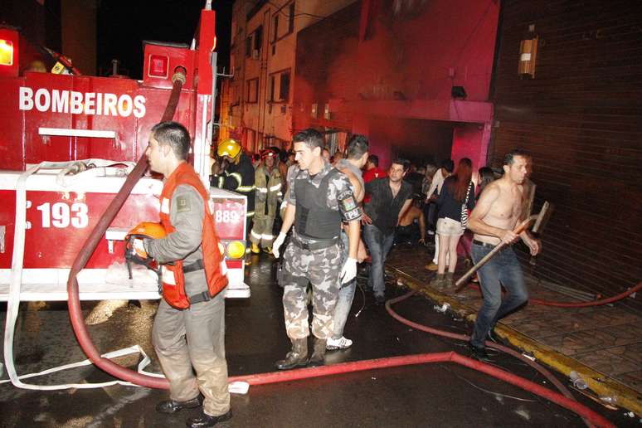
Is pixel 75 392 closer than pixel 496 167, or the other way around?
pixel 75 392

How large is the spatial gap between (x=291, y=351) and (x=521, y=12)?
7.48 metres

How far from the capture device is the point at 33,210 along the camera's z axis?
3596mm

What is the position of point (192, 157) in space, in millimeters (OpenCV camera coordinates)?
(-1145, -507, 4223)

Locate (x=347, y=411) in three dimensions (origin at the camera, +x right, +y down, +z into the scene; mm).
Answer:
(204, 1544, 3689)

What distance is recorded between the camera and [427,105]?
397 inches

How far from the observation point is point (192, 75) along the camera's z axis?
14.2 ft

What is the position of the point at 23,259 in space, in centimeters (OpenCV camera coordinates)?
(-228, 35, 362)

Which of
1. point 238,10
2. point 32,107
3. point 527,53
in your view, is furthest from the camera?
point 238,10

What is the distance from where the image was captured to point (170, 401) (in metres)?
3.54

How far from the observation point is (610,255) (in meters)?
6.81

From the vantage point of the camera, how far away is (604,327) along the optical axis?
19.5 ft

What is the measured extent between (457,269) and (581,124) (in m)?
3.04

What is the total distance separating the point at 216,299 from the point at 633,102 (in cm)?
630

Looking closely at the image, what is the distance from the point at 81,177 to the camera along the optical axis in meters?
3.60

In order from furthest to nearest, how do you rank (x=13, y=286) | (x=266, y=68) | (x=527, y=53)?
(x=266, y=68)
(x=527, y=53)
(x=13, y=286)

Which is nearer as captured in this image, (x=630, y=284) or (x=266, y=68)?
(x=630, y=284)

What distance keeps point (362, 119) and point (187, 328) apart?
40.2ft

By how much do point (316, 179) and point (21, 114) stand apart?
2.56 metres

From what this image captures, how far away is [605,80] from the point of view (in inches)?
271

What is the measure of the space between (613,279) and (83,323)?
6842 millimetres

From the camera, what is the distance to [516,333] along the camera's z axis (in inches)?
219

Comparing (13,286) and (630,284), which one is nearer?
(13,286)
